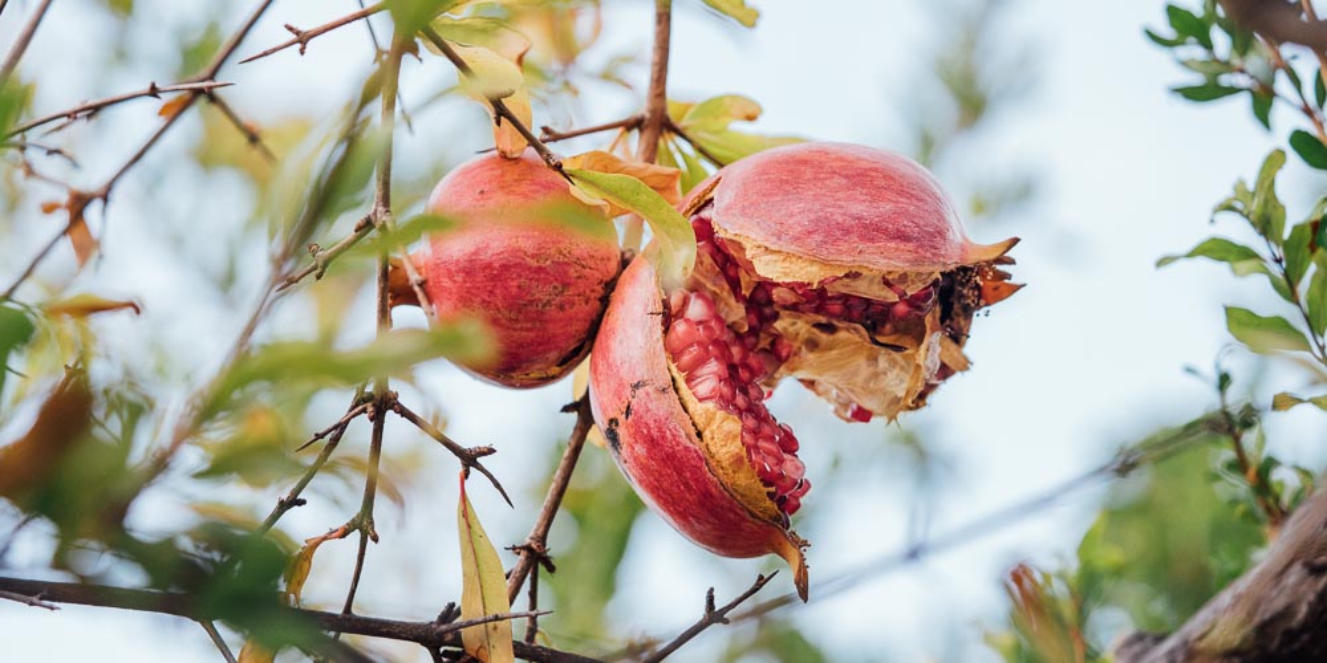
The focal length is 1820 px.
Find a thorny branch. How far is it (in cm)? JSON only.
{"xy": [380, 314], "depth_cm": 58.4}
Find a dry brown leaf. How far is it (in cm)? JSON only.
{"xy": [89, 306], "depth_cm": 57.5}
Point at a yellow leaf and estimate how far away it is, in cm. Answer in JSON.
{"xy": [634, 170], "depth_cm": 70.8}
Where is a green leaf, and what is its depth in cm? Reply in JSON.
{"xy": [353, 361], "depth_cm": 37.3}
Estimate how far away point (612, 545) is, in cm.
94.0
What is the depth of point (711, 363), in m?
0.662
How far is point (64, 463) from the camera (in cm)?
39.3
